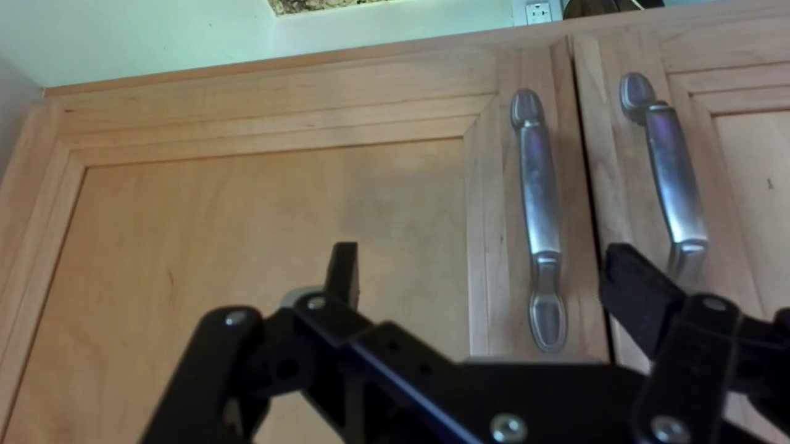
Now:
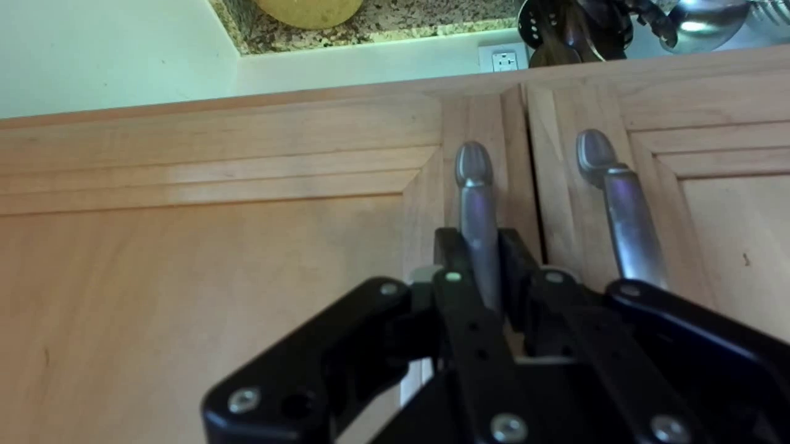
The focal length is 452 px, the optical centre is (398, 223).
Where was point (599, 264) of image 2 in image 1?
[639, 189]
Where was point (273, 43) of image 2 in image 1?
[307, 2]
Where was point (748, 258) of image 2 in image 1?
[771, 183]
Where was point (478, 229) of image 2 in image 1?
[534, 163]
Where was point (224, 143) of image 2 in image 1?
[302, 97]
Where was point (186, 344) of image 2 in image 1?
[286, 266]
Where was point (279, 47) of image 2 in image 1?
[313, 6]
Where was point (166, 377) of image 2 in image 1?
[273, 292]
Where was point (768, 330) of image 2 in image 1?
[785, 242]
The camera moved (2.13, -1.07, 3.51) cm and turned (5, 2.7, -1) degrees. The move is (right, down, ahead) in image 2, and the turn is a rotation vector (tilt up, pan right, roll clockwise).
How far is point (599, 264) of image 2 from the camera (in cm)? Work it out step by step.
Same point in image 1: (639, 189)
Lens distortion: small
Without the rotation = (639, 189) rotated by (-5, -2.7, 1) degrees = (612, 233)
Parallax in y = 233 - 264 = -31 px
Pixels from centre = 233 - 223 = 10 px
Depth = (focal length * move down - pixels from centre * move ahead) / parallax = (452 * (-1.07) - 10 * 3.51) / (-31) = (-483.64 - 35.1) / (-31) = -518.74 / (-31) = 16.7 cm
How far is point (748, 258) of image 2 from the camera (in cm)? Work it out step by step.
Same point in image 1: (771, 183)
Lens distortion: small
Without the rotation = (771, 183) rotated by (-5, -2.7, 1) degrees = (736, 229)
Parallax in y = 229 - 258 = -29 px
Pixels from centre = 229 - 223 = 6 px
Depth = (focal length * move down - pixels from centre * move ahead) / parallax = (452 * (-1.07) - 6 * 3.51) / (-29) = (-483.64 - 21.06) / (-29) = -504.7 / (-29) = 17.4 cm
